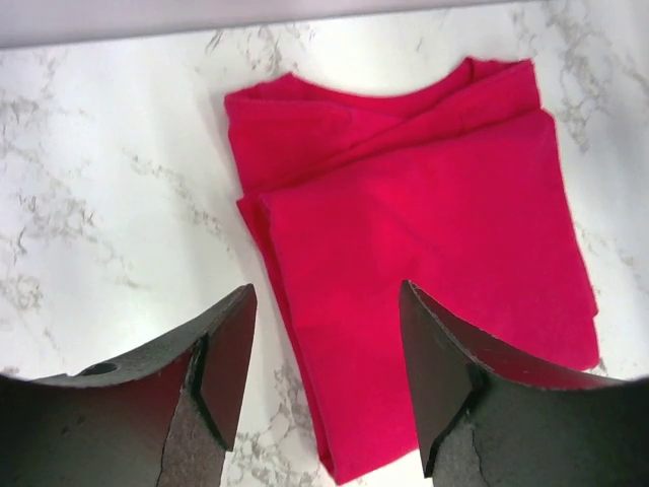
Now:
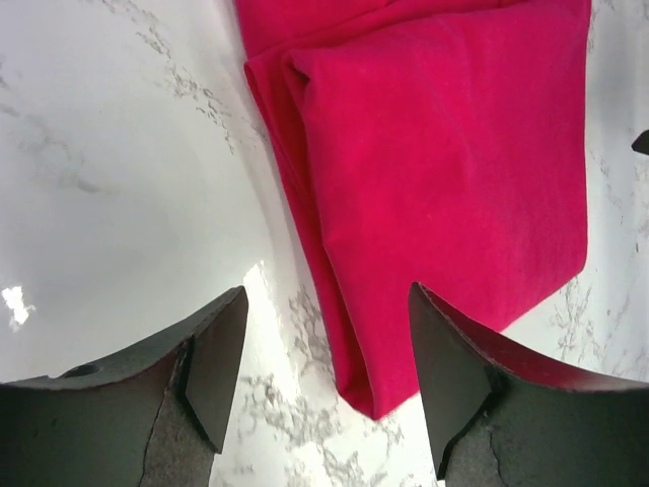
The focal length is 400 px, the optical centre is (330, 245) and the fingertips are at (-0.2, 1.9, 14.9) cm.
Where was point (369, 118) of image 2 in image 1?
[325, 234]
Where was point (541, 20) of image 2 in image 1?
[499, 141]
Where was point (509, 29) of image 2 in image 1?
[469, 151]
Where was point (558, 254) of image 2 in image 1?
[555, 344]
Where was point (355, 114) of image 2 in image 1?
[312, 232]
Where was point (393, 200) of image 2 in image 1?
[352, 294]
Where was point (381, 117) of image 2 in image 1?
[337, 232]
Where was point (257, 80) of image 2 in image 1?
[243, 212]
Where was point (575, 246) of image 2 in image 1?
[579, 337]
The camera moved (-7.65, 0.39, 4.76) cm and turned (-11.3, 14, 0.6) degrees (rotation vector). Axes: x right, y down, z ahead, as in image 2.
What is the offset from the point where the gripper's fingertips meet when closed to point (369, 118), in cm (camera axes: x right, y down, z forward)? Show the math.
Same point in image 1: (325, 234)
Lens distortion: small
Corrected for the turn = (325, 234) rotated by (11.3, -14, -0.6) degrees = (223, 152)
Parallax in x = 223 - 369 = -146 px
Pixels from centre = 223 - 330 = -107 px
Depth = (focal length · move right - pixels from centre · move ahead) / parallax = (400 · (-7.65) - (-107) · 4.76) / (-146) = (-3060 - (-509.32)) / (-146) = -2550.68 / (-146) = 17.5 cm
Right of the camera = (x - centre x) · depth / focal length = (369 - 330) · 17.5 / 400 = 1.7 cm
Down from the camera = (y - centre y) · depth / focal length = (118 - 245) · 17.5 / 400 = -5.6 cm
From the fingertips = (right, down, depth) - fingertips = (1.7, -5.6, 17.5) - (-0.2, 1.9, 14.9) = (1.9, -7.5, 2.6) cm
Between the fingers? no
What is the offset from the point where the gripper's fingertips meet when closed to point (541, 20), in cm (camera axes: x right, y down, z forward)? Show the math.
Same point in image 1: (499, 141)
Lens distortion: small
Corrected for the turn = (499, 141) rotated by (11.3, -14, -0.6) degrees = (399, 60)
Parallax in x = 399 - 541 = -142 px
Pixels from centre = 399 - 330 = 69 px
Depth = (focal length · move right - pixels from centre · move ahead) / parallax = (400 · (-7.65) - 69 · 4.76) / (-142) = (-3060 - 328.44) / (-142) = -3388.44 / (-142) = 23.9 cm
Right of the camera ≈ 12.8 cm
Down from the camera ≈ -13.6 cm
From the fingertips = (right, down, depth) - fingertips = (12.8, -13.6, 23.9) - (-0.2, 1.9, 14.9) = (13.0, -15.5, 9.0) cm
Between the fingers? no
